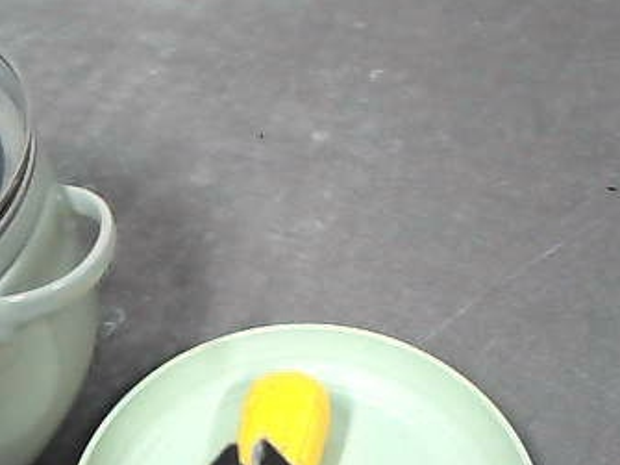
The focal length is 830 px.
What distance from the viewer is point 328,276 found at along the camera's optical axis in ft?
1.575

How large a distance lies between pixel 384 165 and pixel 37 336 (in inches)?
11.15

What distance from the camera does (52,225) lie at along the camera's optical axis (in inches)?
13.50

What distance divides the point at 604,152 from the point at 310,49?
23.6 centimetres

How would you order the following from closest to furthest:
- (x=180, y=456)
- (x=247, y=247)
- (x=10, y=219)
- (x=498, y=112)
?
1. (x=10, y=219)
2. (x=180, y=456)
3. (x=247, y=247)
4. (x=498, y=112)

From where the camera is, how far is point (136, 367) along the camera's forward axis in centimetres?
43.3

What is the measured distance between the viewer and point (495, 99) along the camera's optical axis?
0.604 m

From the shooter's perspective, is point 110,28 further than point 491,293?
Yes

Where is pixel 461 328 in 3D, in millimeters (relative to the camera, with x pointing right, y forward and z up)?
(81, 448, -52)

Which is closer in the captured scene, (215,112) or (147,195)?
(147,195)

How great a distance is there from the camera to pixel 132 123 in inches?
23.65

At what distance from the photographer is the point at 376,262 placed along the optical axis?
0.488 meters

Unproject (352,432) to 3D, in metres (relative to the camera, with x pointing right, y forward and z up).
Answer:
(0.021, 0.395, -0.096)

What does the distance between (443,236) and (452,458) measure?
15.9 cm

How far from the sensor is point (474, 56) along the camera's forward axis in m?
0.645

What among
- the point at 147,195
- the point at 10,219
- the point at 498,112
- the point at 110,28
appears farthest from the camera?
the point at 110,28

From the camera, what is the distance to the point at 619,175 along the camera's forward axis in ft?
1.762

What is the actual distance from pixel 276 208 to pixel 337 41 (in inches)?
7.93

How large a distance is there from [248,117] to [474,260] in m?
0.205

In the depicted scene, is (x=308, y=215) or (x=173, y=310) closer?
(x=173, y=310)

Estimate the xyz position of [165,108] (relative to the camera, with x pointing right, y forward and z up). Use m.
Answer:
(-0.106, 0.613, 0.091)

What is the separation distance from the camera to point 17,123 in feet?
1.193

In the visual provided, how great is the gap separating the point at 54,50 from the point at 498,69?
347mm
